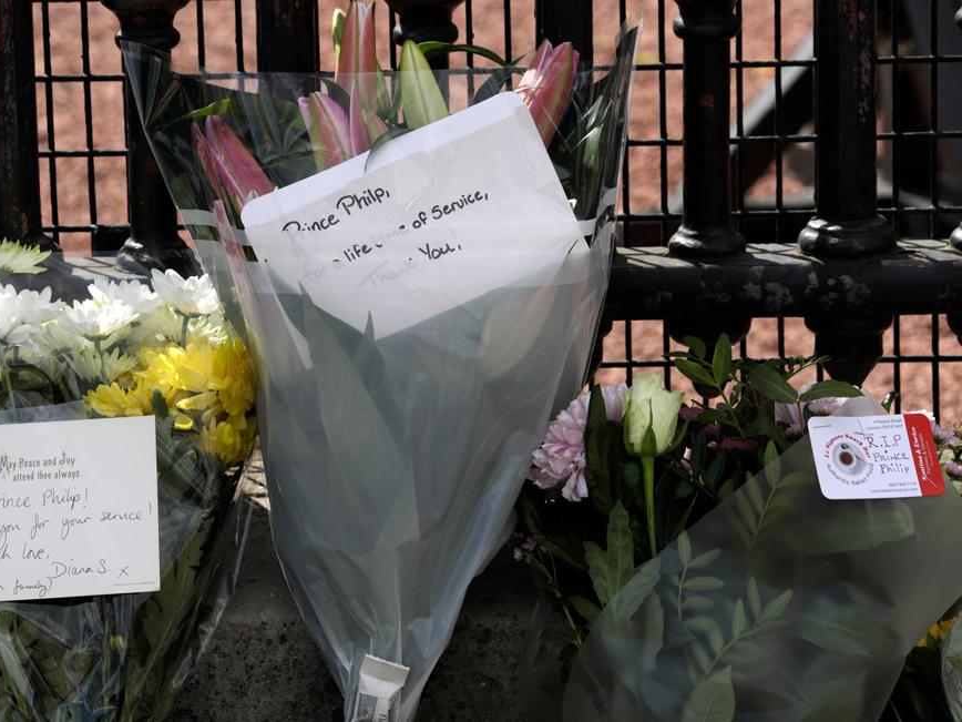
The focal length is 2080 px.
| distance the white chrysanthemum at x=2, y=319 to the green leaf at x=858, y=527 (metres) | 0.54 |
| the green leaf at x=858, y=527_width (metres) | 0.03 |
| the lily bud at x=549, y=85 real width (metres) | 0.03 |
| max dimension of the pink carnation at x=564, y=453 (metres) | 0.06 |
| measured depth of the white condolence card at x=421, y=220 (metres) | 1.29 |
